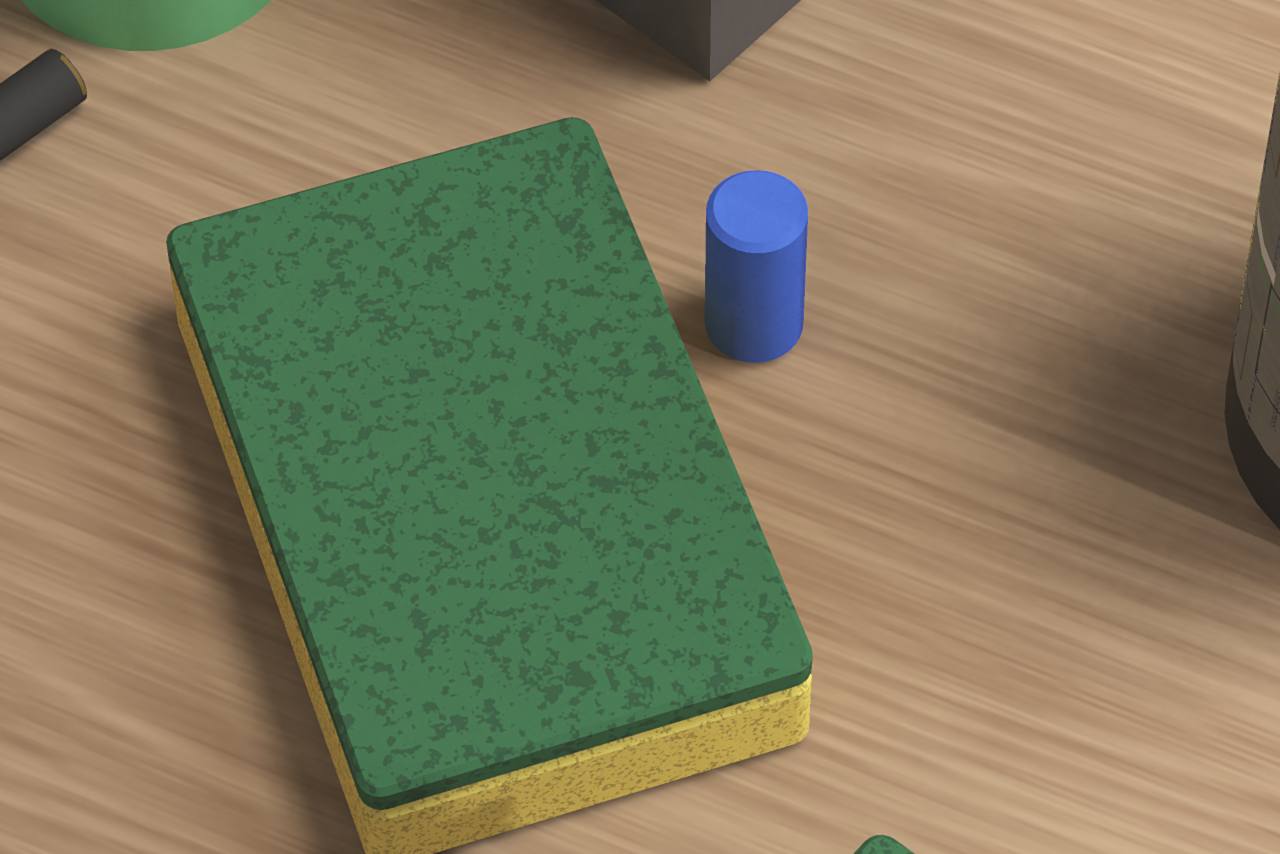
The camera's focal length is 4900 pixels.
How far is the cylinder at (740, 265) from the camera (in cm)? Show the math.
Physical size ≈ 1.6 cm
Edge pixels: (705, 265), (805, 267)
Size in the image = sqrt((805 - 705)^2 + (267 - 265)^2) = 100 px
Distance = focal length * physical size / size in the image = 4900 * 1.6 / 100 = 78.4 cm
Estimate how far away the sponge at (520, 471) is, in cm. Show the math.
Physical size ≈ 7.3 cm
Edge pixels: (263, 563), (709, 405)
Size in the image = sqrt((709 - 263)^2 + (563 - 405)^2) = 473 px
Distance = focal length * physical size / size in the image = 4900 * 7.3 / 473 = 75.6 cm
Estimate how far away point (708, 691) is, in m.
0.734
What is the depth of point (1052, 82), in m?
0.828
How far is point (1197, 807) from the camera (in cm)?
75.1
